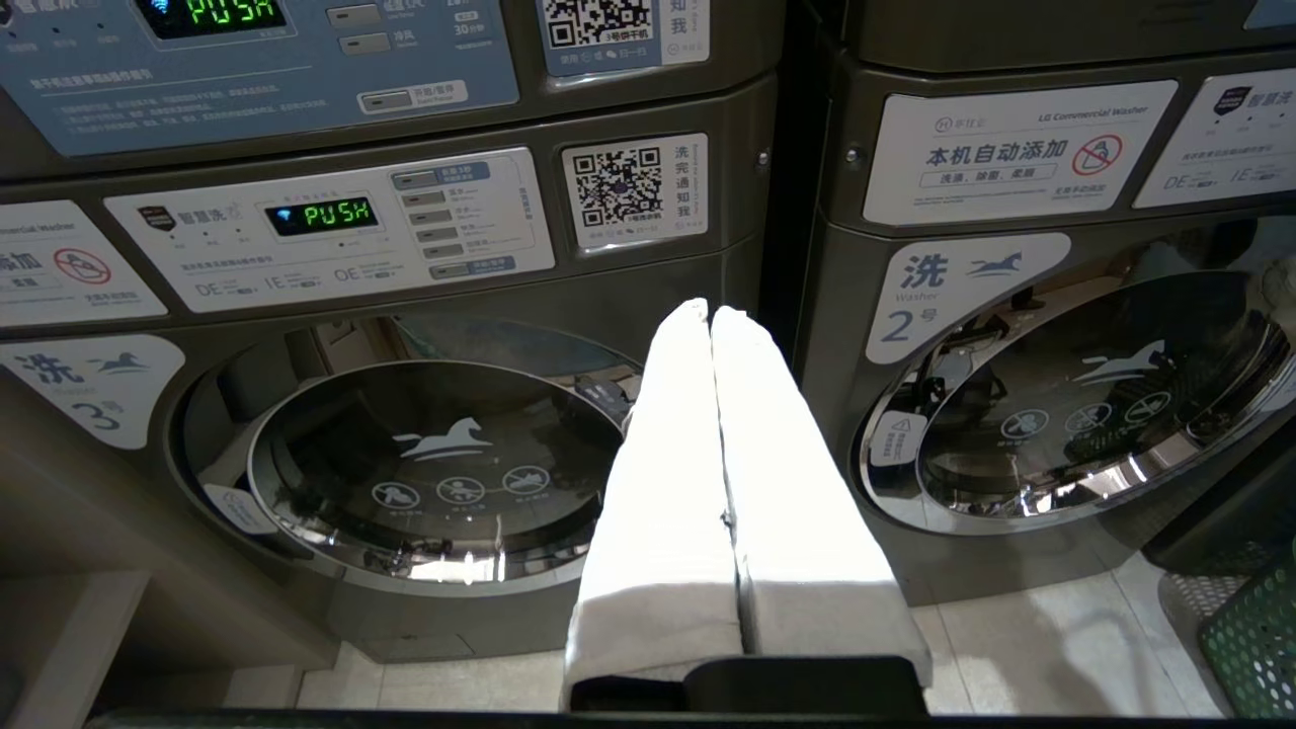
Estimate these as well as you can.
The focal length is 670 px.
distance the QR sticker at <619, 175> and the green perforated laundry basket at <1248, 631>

118.5 cm

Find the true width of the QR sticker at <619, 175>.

6.0 cm

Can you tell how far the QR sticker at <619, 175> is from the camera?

46.5 cm

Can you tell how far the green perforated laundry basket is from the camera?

99.4 cm

